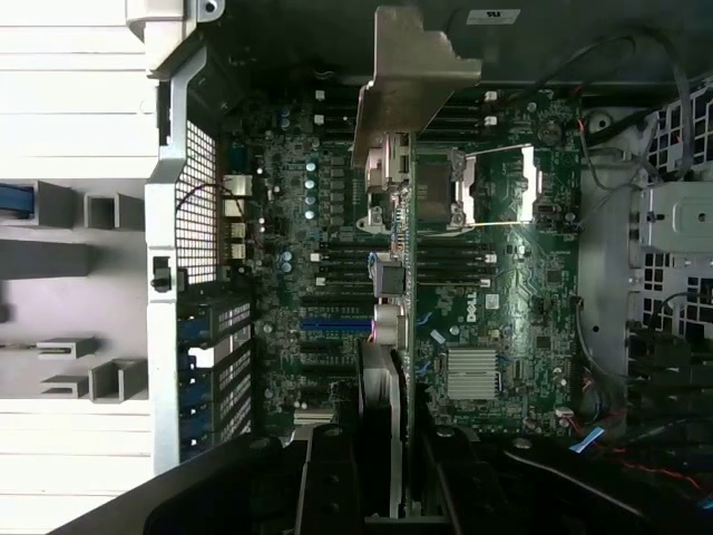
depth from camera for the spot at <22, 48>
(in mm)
The depth is 409 mm.

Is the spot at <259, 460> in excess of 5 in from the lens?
no

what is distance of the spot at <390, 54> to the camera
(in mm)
Around 99 mm.

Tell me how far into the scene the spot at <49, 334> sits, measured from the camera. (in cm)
I'd estimate 41 cm.

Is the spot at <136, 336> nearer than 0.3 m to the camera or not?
no

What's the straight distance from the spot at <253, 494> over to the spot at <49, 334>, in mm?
My estimate is 416 mm.

